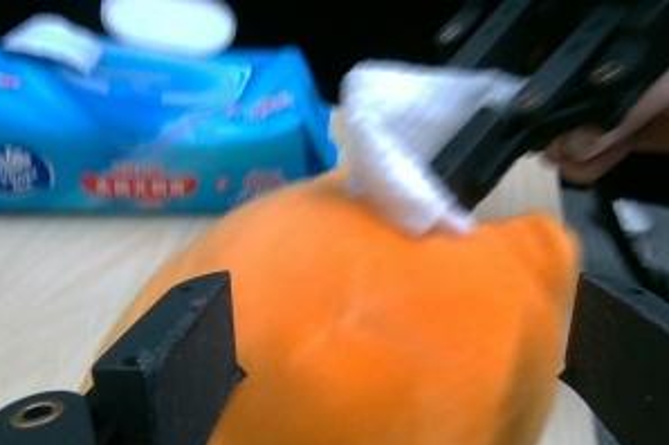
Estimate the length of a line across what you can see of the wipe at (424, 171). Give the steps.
True size ≈ 4.7 cm
Edges: (419, 235), (433, 69)
Size in pixels = √((433 - 419)² + (235 - 69)²) = 167 px
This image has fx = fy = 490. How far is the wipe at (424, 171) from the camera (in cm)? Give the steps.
Distance from the camera = focal length × true size / size in pixels = 490 × 4.7 / 167 = 13.8 cm
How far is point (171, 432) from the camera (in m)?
0.066
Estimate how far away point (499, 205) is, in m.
0.333
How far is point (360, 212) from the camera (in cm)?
13.2
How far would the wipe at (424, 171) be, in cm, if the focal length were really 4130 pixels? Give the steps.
Distance from the camera = focal length × true size / size in pixels = 4130 × 4.7 / 167 = 116.2 cm
